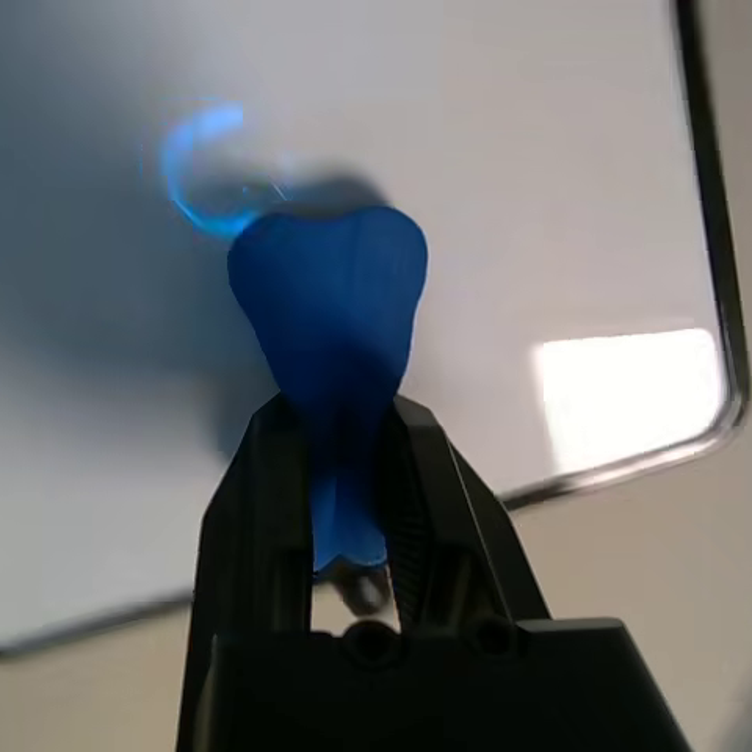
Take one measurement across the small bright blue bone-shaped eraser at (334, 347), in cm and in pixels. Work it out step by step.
Physical size ≈ 7.3 cm
Edges: (325, 220), (349, 559)
Size in pixels = √((349 − 325)² + (559 − 220)²) = 340 px
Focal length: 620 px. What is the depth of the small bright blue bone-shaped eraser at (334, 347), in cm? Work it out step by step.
Depth = focal length × physical size ÷ size in pixels = 620 × 7.3 ÷ 340 = 13.3 cm
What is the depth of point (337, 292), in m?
0.12
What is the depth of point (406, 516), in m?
0.10
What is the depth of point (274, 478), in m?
0.10
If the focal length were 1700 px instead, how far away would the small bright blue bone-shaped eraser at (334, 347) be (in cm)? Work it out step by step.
Depth = focal length × physical size ÷ size in pixels = 1700 × 7.3 ÷ 340 = 36.5 cm
